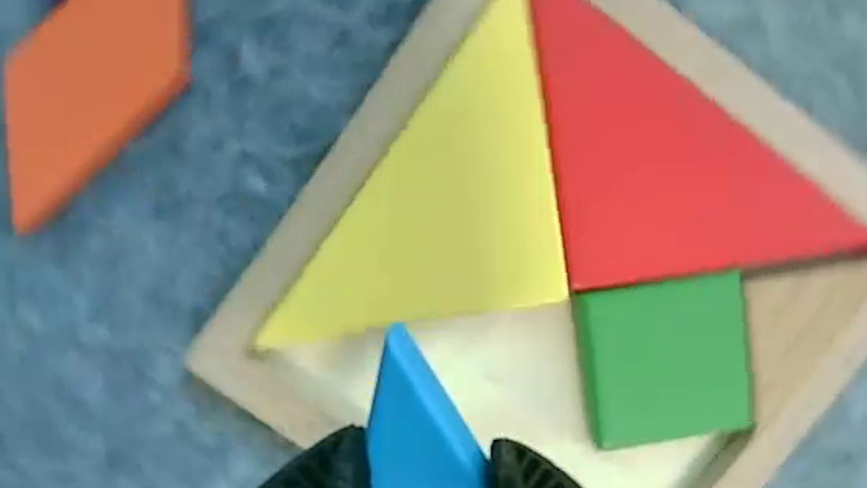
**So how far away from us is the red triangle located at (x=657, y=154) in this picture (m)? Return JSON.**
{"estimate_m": 0.145}

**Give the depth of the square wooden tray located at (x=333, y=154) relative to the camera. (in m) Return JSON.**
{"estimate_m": 0.144}

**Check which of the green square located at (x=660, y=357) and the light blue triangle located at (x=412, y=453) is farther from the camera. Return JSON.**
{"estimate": "green square"}

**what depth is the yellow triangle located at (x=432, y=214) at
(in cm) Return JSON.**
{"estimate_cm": 14.5}

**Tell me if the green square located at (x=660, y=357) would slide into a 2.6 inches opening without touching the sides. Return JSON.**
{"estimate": true}

